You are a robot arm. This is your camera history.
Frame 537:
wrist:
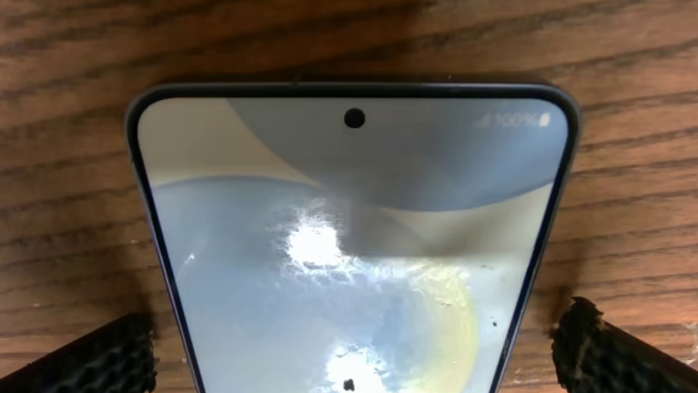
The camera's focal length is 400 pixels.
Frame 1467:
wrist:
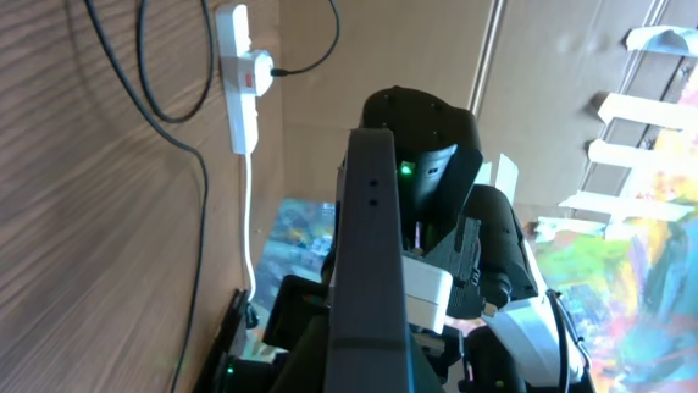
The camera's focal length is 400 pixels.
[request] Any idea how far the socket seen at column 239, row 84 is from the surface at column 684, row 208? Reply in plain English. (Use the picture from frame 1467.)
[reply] About 44.6 inches, straight-line.
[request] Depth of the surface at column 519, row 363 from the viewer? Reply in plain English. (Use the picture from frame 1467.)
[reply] The surface at column 519, row 363 sits about 14.7 inches away.
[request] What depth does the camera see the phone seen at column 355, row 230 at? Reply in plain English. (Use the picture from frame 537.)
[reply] That's 3.0 inches.
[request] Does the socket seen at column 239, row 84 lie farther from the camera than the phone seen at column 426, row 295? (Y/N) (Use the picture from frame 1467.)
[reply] Y.
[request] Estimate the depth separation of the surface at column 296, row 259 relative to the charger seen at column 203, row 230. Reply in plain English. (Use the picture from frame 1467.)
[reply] The surface at column 296, row 259 is farther by 26.8 inches.
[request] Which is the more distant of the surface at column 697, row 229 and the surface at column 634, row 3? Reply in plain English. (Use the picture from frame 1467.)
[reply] The surface at column 697, row 229 is more distant.
